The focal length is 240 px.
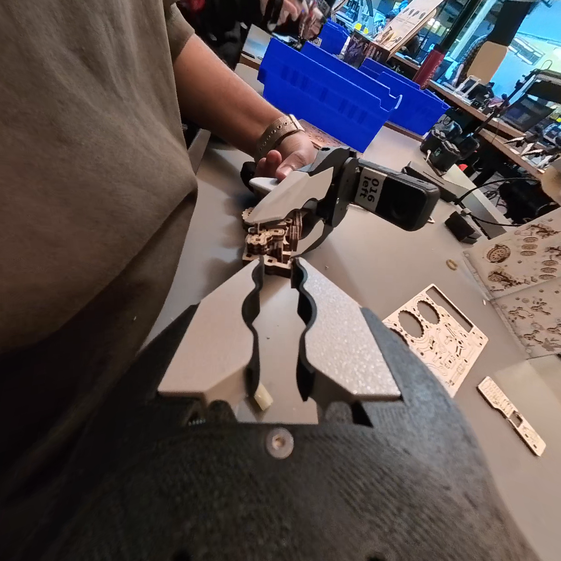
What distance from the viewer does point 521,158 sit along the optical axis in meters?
1.540

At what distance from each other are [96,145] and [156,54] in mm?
128

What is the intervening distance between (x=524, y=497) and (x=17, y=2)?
416 mm

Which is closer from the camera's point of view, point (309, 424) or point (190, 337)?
point (309, 424)

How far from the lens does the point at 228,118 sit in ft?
0.949

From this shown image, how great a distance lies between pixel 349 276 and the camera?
0.916 ft

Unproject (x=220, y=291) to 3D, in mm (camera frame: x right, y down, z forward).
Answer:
(-26, 5, 102)

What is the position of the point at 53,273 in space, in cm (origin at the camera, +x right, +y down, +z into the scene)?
(-8.9, -0.3, 9.2)

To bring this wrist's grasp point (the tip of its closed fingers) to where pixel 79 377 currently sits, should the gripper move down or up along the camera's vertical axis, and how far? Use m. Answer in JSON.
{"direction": "down", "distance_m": 0.067}

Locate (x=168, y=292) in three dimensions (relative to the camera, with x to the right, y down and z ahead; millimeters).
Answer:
(-91, 10, 192)

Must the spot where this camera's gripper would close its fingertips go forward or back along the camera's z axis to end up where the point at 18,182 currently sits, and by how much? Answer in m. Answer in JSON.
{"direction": "back", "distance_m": 0.069}

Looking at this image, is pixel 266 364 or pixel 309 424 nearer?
pixel 309 424

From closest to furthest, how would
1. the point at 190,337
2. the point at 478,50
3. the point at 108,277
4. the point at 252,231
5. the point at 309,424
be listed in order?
1. the point at 309,424
2. the point at 190,337
3. the point at 108,277
4. the point at 252,231
5. the point at 478,50

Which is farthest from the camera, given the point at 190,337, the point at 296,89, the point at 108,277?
the point at 296,89

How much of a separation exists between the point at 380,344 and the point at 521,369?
34.0 centimetres

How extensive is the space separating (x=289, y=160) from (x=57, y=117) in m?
0.154

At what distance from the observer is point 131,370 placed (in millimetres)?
69

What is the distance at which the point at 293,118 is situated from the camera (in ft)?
0.905

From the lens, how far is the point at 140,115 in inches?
6.28

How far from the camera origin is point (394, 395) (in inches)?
2.49

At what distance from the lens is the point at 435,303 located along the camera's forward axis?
0.998ft

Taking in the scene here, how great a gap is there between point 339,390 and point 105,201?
13.4 centimetres

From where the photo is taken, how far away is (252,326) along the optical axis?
18.0cm

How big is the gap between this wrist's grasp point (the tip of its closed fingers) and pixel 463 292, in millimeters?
330

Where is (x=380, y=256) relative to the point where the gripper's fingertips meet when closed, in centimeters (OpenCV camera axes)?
(13.9, -1.9, 17.4)

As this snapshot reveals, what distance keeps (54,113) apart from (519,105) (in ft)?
11.667

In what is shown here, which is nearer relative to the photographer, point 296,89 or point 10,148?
point 10,148
